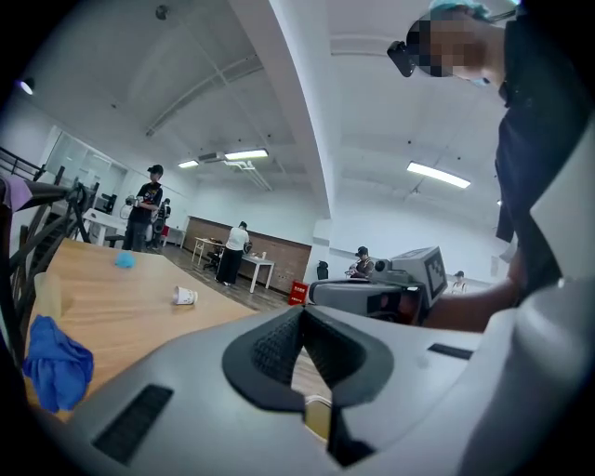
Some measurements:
Measured from the camera, the spot at (x=175, y=263) is 305 cm away.
Between the spot at (x=175, y=263) and the spot at (x=281, y=238), the distance is 309 cm.
Looking through the camera, the spot at (x=278, y=162) is about 314 cm away.
From the look of it, the spot at (x=312, y=193) is 393 cm from the camera.
The spot at (x=343, y=135) lies at roughly 231 cm from the camera.
Measured from the camera, the farther of the spot at (x=410, y=151) and the spot at (x=343, y=244) is the spot at (x=343, y=244).
